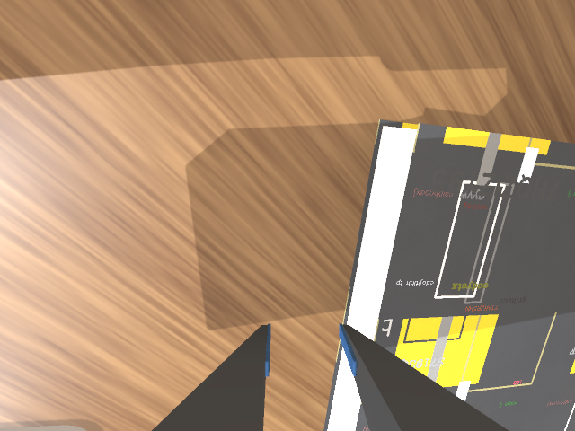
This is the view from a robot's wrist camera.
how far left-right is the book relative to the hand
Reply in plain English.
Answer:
Looks like 58 millimeters to the right.
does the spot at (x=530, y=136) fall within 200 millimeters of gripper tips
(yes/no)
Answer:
yes
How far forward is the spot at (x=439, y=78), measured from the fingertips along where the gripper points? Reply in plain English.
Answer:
Approx. 12 millimeters.
